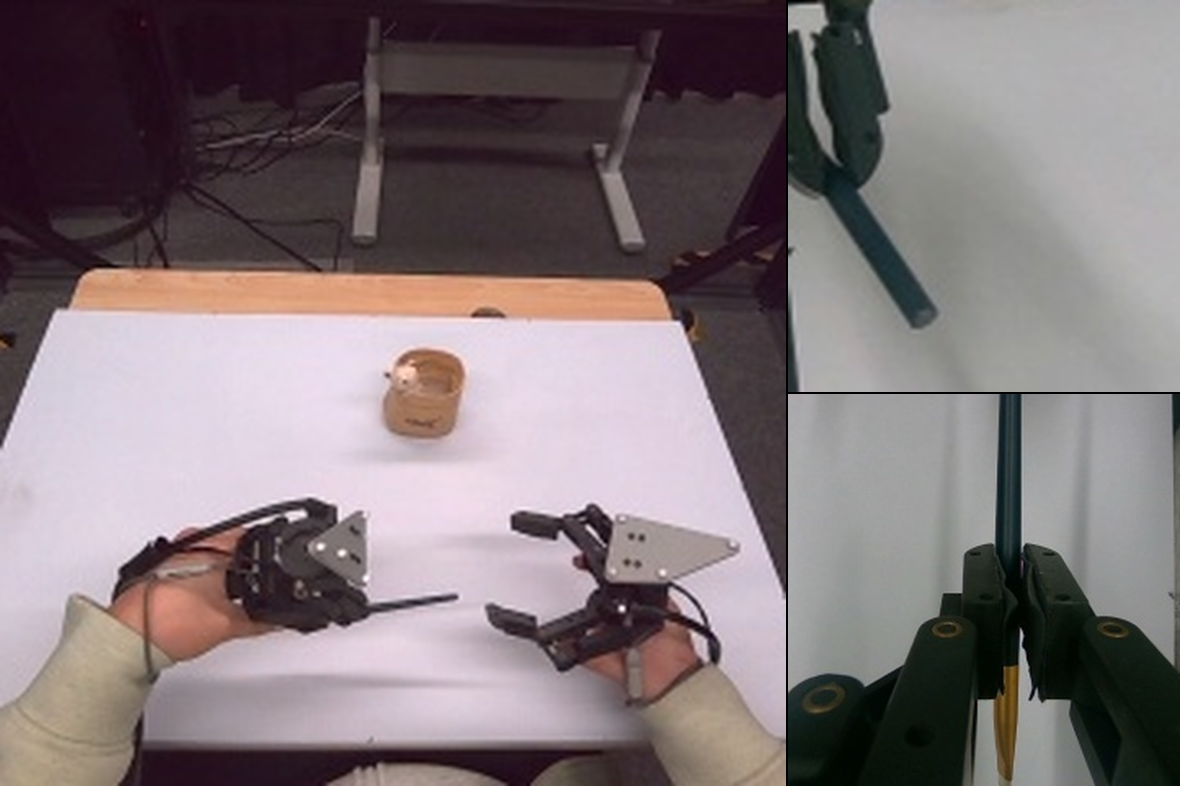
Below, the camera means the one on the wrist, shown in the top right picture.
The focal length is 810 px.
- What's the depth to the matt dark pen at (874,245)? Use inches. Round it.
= 7
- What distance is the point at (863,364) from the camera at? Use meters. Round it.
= 0.25
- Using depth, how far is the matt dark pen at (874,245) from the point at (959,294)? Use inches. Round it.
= 4
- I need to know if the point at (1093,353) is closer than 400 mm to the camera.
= yes
